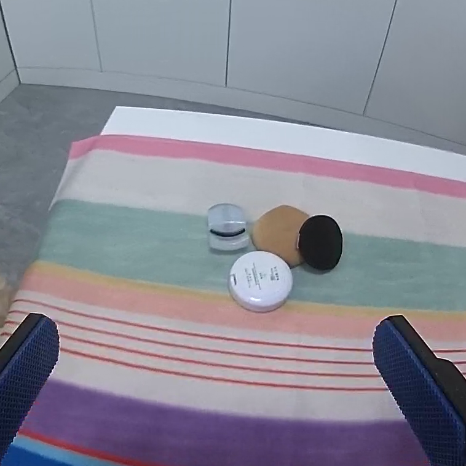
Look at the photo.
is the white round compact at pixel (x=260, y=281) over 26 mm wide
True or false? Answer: true
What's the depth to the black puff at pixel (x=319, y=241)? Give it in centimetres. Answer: around 34.2 cm
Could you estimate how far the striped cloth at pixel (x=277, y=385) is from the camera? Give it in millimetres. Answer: around 280 mm
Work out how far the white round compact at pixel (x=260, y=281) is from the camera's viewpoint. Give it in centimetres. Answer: around 32.5 cm
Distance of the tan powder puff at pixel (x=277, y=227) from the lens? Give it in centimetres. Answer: around 36.4 cm
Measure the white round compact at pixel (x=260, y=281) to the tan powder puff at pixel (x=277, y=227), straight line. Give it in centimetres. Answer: around 6.3 cm
